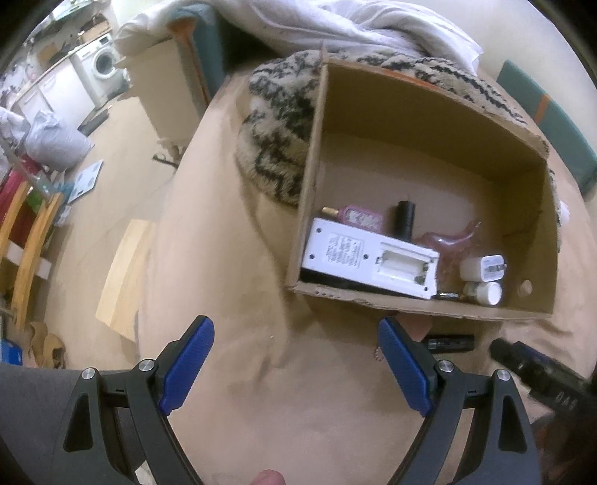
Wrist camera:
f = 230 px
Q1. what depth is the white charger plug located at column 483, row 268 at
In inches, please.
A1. The estimated depth of the white charger plug located at column 483, row 268 from the camera is 7.1 inches.

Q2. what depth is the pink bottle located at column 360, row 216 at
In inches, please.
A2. The estimated depth of the pink bottle located at column 360, row 216 from the camera is 8.6 inches.

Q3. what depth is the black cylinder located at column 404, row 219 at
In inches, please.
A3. The estimated depth of the black cylinder located at column 404, row 219 from the camera is 8.4 inches.

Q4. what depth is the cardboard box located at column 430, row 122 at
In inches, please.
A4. The estimated depth of the cardboard box located at column 430, row 122 from the camera is 7.0 inches.

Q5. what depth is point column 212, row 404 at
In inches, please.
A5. The estimated depth of point column 212, row 404 from the camera is 6.6 inches.

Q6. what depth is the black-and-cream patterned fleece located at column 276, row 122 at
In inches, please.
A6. The estimated depth of the black-and-cream patterned fleece located at column 276, row 122 from the camera is 8.6 inches.

